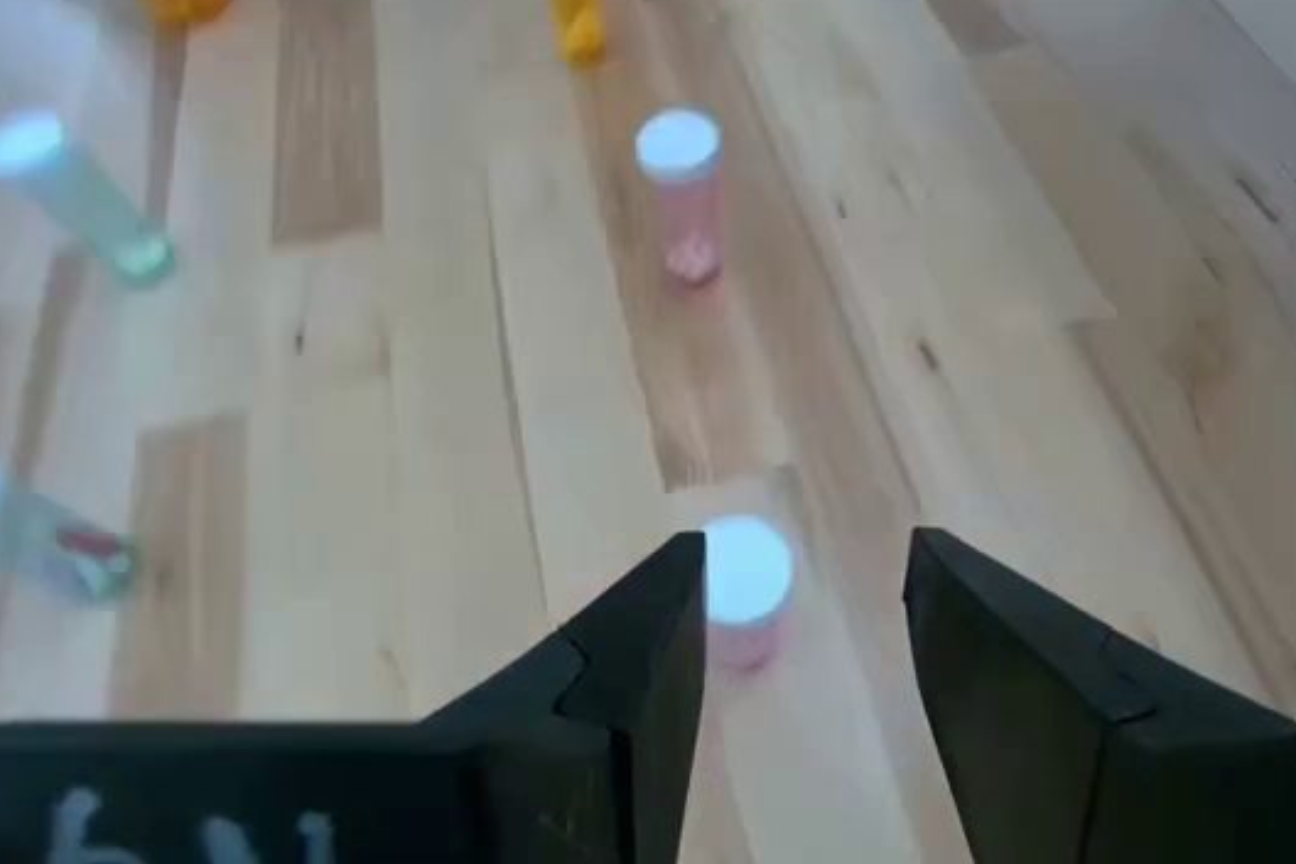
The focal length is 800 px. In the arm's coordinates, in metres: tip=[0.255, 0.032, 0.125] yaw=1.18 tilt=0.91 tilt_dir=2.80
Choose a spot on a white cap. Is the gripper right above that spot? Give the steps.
White cap: at (744, 585)
Going straight down, the gripper lands at: (804, 744)
Offset right in the picture ≈ -0.013 m
Offset up in the picture ≈ 0.026 m
Picture right, in the arm's axes = (cos(yaw), sin(yaw)) = (cos(1.18), sin(1.18)) = (0.381, 0.925)
Picture up, in the arm's axes = (-sin(yaw), cos(yaw)) = (-0.925, 0.381)
Move = offset right × picture right + offset up × picture up = -0.013 × (0.381, 0.925) + 0.026 × (-0.925, 0.381) = (-0.029, -0.002) m
New position = tip + move = (0.255, 0.032) + (-0.029, -0.002) = (0.226, 0.030) m
Length of the move = √((-0.029)² + (-0.002)²) = 0.029 m
Lined up (within 0.02 m)? 0.029 ≥ 0.02, so no
